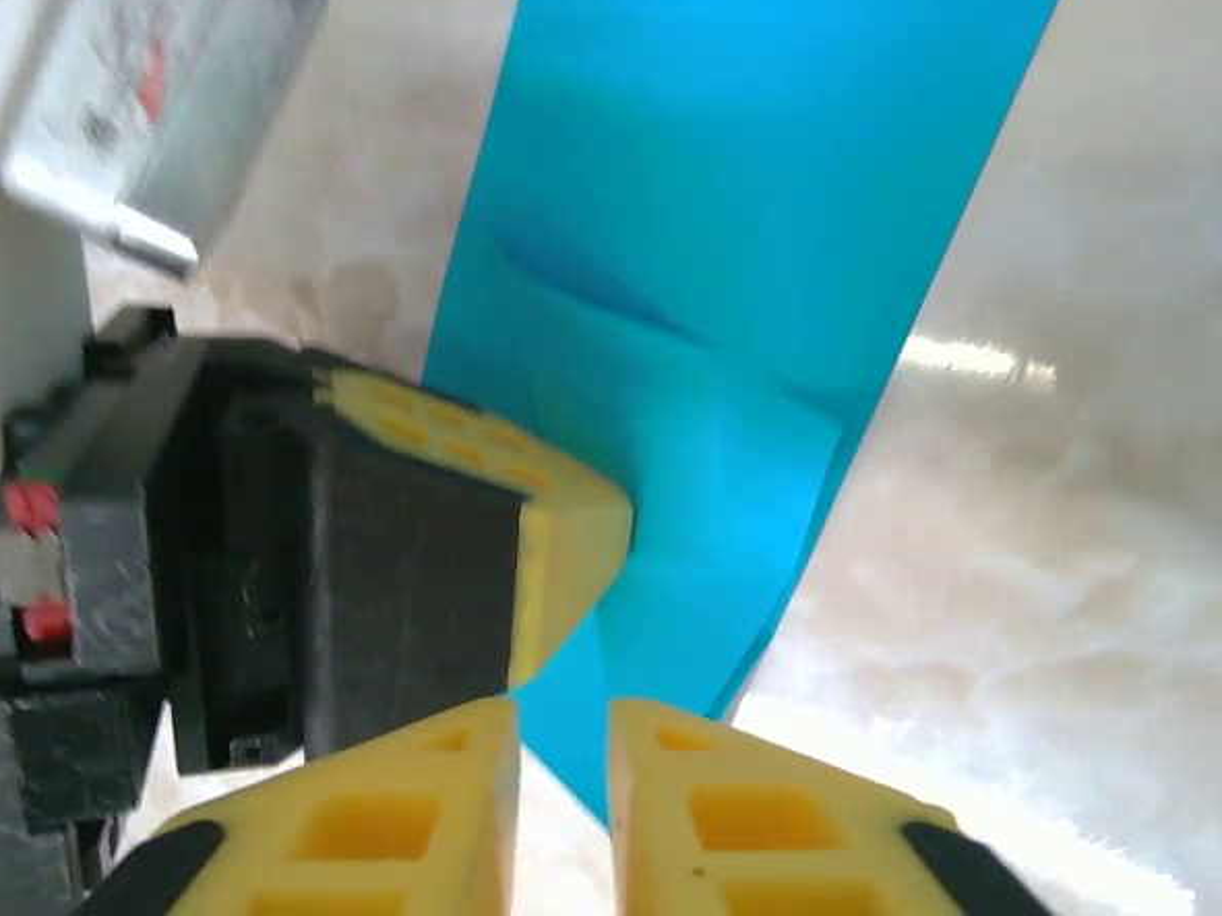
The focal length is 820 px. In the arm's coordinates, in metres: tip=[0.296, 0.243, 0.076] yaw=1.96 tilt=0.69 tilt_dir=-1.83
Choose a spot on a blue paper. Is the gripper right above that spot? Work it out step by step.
Blue paper: at (747, 114)
Where the gripper would land: (767, 599)
Offset right in the picture ≈ -0.003 m
Offset up in the picture ≈ 0.088 m
Picture right, in the arm's axes = (cos(yaw), sin(yaw)) = (cos(1.96), sin(1.96)) = (-0.379, 0.925)
Picture up, in the arm's axes = (-sin(yaw), cos(yaw)) = (-0.925, -0.379)
Move = offset right × picture right + offset up × picture up = -0.003 × (-0.379, 0.925) + 0.088 × (-0.925, -0.379) = (-0.080, -0.036) m
Goal = tip + move = (0.296, 0.243) + (-0.080, -0.036) = (0.216, 0.207) m
Distance to move = √((-0.080)² + (-0.036)²) = 0.088 m
Lined up (within 0.02 m)? 0.088 ≥ 0.02, so no
